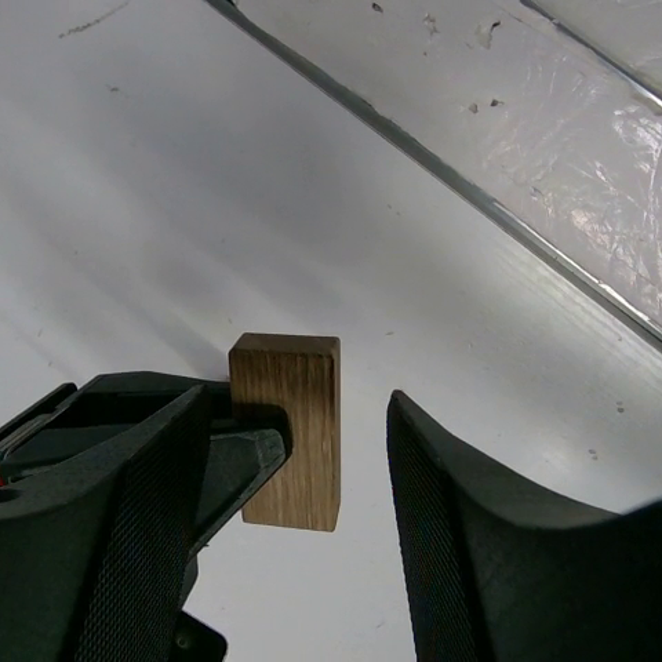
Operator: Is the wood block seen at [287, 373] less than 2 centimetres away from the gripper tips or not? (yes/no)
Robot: yes
